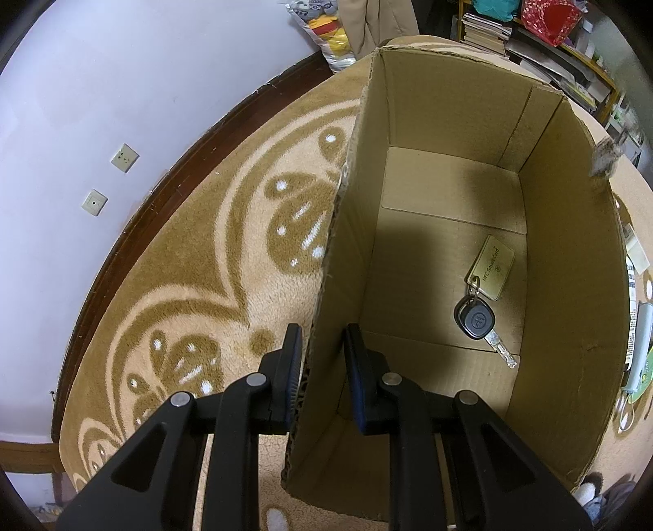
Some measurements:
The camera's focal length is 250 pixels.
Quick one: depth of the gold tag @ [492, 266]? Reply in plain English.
Measured from the camera, the gold tag @ [492, 266] is 16.5 cm away.
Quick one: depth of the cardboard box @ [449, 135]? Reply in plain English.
Measured from the camera, the cardboard box @ [449, 135] is 17.3 cm away.
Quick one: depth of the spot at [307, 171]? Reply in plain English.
Measured from the camera, the spot at [307, 171] is 24.1 cm away.
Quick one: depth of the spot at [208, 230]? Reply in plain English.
Measured from the camera, the spot at [208, 230] is 24.6 cm away.
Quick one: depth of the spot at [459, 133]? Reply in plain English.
Measured from the camera, the spot at [459, 133] is 16.6 cm away.
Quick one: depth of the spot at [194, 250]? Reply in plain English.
Measured from the camera, the spot at [194, 250] is 24.3 cm away.
